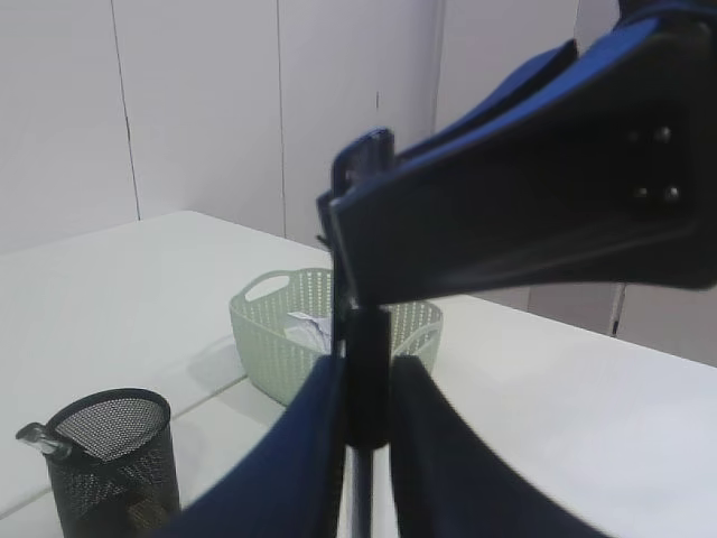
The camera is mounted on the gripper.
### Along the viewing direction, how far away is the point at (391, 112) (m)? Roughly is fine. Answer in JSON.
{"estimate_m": 1.8}

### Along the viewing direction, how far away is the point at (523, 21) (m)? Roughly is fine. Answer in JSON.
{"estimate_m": 1.7}

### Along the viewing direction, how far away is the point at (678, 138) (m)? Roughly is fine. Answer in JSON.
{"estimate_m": 0.1}

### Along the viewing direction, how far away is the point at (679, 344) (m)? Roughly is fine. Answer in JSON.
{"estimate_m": 1.6}

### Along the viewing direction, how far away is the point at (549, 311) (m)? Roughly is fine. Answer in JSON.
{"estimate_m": 1.9}

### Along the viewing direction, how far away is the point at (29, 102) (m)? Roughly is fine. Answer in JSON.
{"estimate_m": 0.9}

